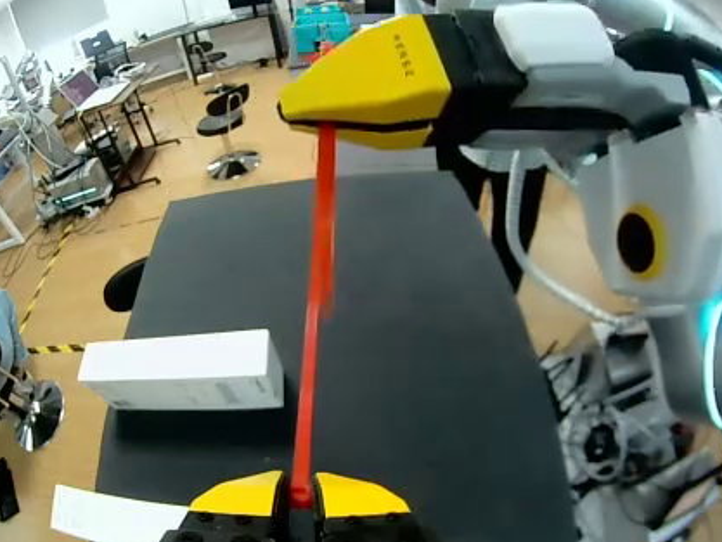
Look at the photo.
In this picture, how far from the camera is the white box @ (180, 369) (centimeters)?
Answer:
Approximately 39.0cm.
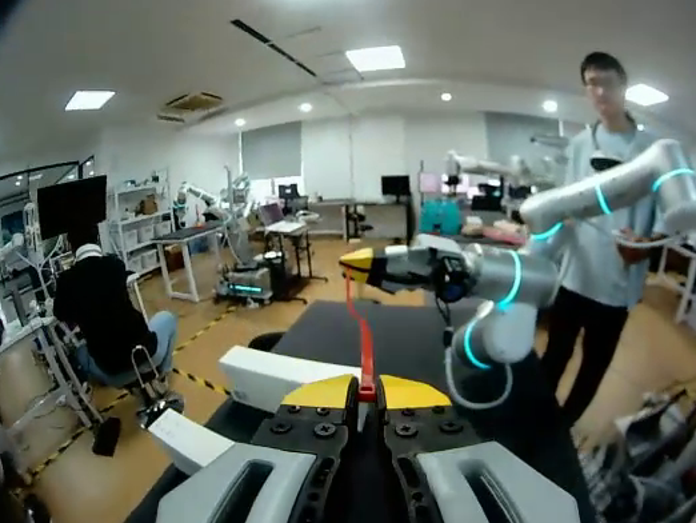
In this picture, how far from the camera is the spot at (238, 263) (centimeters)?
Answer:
Approximately 294.7cm.
